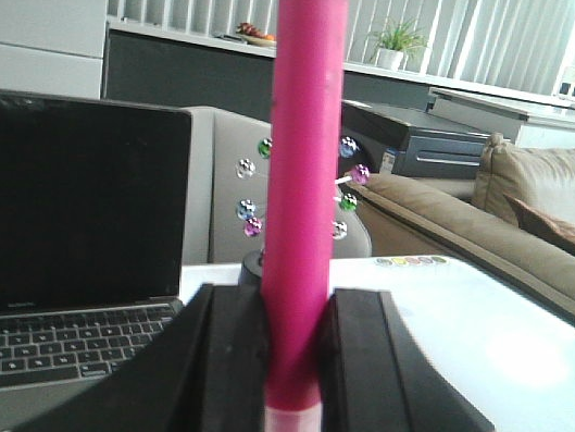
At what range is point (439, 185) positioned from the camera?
182.6 centimetres

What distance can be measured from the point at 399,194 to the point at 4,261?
48.88 inches

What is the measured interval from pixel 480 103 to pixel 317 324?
2.357 m

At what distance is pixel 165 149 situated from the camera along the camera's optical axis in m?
0.547

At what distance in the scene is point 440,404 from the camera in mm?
80

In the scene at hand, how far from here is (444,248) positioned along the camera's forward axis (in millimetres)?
1401

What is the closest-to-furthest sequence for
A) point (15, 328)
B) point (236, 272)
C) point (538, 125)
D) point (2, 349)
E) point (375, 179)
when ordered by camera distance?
point (2, 349), point (15, 328), point (236, 272), point (375, 179), point (538, 125)

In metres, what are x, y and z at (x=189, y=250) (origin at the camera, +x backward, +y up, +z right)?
(-0.874, -0.057, -0.160)

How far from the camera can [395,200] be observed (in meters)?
1.585

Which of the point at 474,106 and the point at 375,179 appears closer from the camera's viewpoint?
the point at 375,179

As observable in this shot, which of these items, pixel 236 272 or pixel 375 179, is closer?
pixel 236 272

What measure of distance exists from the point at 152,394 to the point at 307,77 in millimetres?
62

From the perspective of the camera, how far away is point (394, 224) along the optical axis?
5.137ft

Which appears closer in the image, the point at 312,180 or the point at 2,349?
the point at 312,180

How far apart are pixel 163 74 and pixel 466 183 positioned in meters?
1.988

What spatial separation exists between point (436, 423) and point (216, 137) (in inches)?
34.03

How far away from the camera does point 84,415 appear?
0.070 m

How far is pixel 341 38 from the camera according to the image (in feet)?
0.343

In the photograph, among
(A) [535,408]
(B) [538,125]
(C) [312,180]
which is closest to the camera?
(C) [312,180]

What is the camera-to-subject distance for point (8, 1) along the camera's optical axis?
2633 mm

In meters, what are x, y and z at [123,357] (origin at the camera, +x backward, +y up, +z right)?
(-0.477, -0.124, -0.145)

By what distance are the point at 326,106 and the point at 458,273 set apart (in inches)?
30.92

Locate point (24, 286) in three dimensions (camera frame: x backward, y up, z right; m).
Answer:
(-0.516, -0.067, -0.250)
